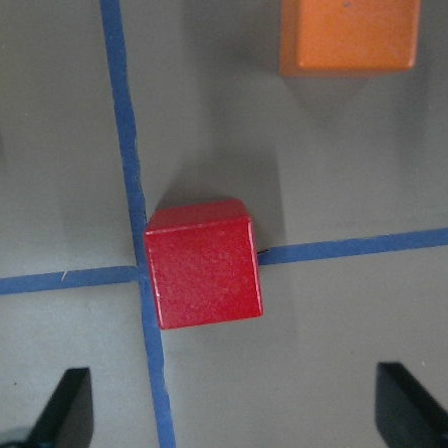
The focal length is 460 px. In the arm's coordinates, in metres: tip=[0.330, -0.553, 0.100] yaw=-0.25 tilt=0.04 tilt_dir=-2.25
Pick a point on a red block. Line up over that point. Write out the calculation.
Red block: pixel (201, 251)
Going straight down, the gripper lands at: (225, 319)
Gap right in the image ≈ -0.010 m
Gap up in the image ≈ 0.032 m
Image right, in the arm's axes = (cos(yaw), sin(yaw)) = (cos(-0.25), sin(-0.25)) = (0.969, -0.247)
Image up, in the arm's axes = (-sin(yaw), cos(yaw)) = (0.247, 0.969)
Move = gap right × image right + gap up × image up = -0.010 × (0.969, -0.247) + 0.032 × (0.247, 0.969) = (-0.002, 0.033) m
Goal = tip + move = (0.330, -0.553) + (-0.002, 0.033) = (0.328, -0.520) m
Length of the move = √((-0.002)² + 0.033²) = 0.033 m
Lined up already (within 0.02 m)? 0.033 ≥ 0.02, so no
